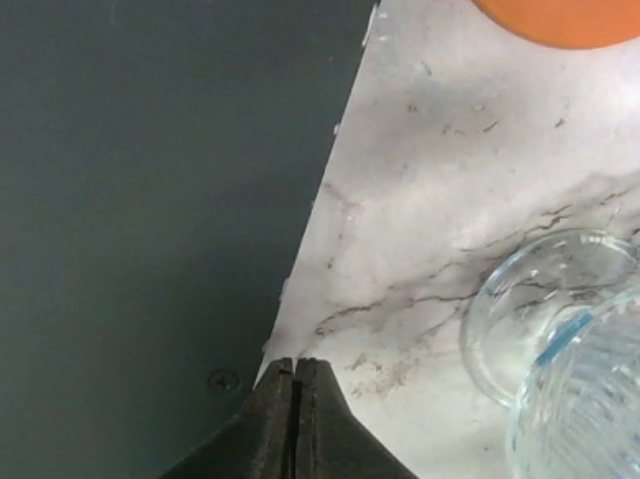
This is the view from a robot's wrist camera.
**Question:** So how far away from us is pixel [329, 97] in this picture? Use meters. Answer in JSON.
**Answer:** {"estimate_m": 0.104}

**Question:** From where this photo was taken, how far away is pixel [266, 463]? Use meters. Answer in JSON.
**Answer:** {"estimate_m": 0.085}

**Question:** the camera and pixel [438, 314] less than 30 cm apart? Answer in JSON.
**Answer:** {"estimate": true}

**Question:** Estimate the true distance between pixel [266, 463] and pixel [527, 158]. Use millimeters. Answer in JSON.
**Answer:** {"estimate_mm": 106}

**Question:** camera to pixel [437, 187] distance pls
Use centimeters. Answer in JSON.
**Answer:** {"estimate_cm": 15.8}

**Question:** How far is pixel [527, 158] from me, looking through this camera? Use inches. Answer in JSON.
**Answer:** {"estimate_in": 6.2}

